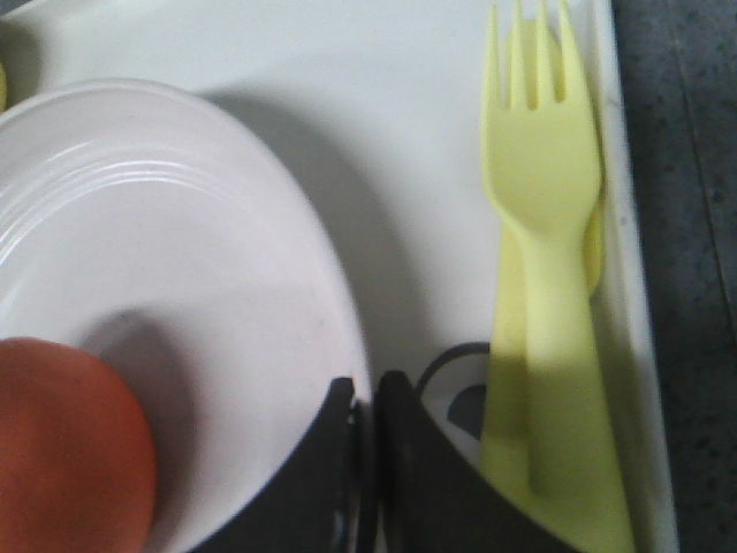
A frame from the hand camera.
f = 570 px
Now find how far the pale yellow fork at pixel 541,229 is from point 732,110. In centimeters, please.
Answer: 4.9 cm or so.
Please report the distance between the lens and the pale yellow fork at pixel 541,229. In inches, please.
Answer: Roughly 4.7 in.
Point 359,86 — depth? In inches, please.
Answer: 6.5 in, roughly.
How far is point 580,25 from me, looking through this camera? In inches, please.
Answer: It's roughly 5.1 in from the lens.
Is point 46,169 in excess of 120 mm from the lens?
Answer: Yes.
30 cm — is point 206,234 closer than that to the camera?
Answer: Yes.
